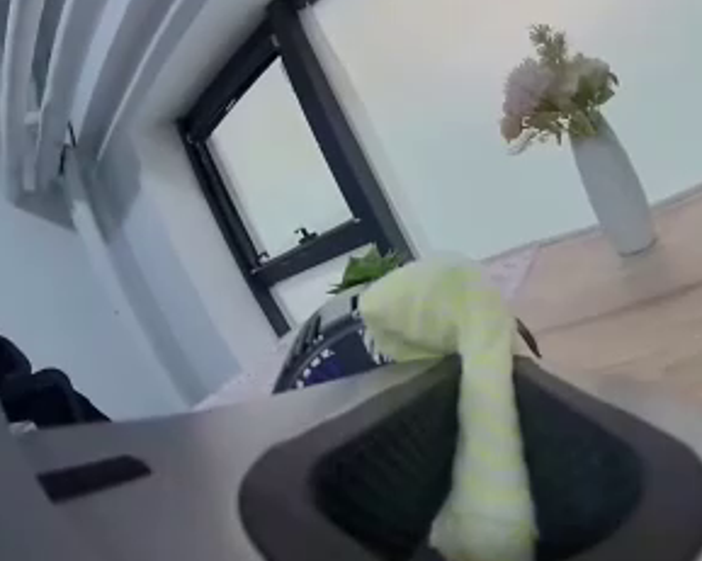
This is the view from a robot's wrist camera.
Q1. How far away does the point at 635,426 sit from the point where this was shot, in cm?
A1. 6.1 centimetres

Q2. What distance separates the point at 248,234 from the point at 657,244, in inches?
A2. 71.6 inches

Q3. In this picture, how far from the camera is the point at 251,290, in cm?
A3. 196.0 centimetres

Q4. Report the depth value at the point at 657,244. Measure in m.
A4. 0.374 metres

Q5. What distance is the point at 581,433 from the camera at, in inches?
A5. 2.8 inches

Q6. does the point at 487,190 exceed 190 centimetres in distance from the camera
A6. no

